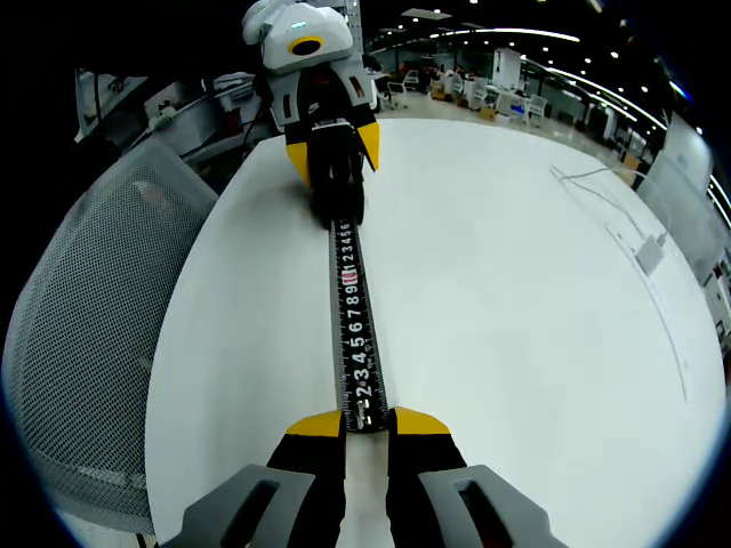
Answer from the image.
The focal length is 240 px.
Question: Please determine how far apart the spot at (481, 457) and the case seen at (337, 188) are. Give it in inches. Tell me briefly.
Answer: Just about 8.9 inches.

Question: Which is the far one, the spot at (481, 457) or the case seen at (337, 188)? Answer in a sentence.
Answer: The case seen at (337, 188), it's more distant.

Question: Would you say the spot at (398, 311) lies more than 12 inches from where the camera is? (Y/N)
Answer: N

Question: How far off is the spot at (527, 247) from whoever took this picture (inches)? Answer in a sentence.
Answer: It's roughly 7.6 inches from the lens.

Question: So how far away from us is the spot at (567, 376) in this picture (inches)? Answer in a sentence.
Answer: I'd estimate 4.8 inches.

Question: What's the camera's distance to the spot at (423, 364) (inches)? Tell me briefly.
Answer: Roughly 5.5 inches from the viewpoint.

Question: Say the depth of the spot at (396, 268). Give it in inches. Answer in a sentence.
Answer: I'd estimate 7.2 inches.

Question: Guess how far the spot at (362, 394) is from the lens. Give it in inches. Tell me briefly.
Answer: Depth: 4.7 inches.

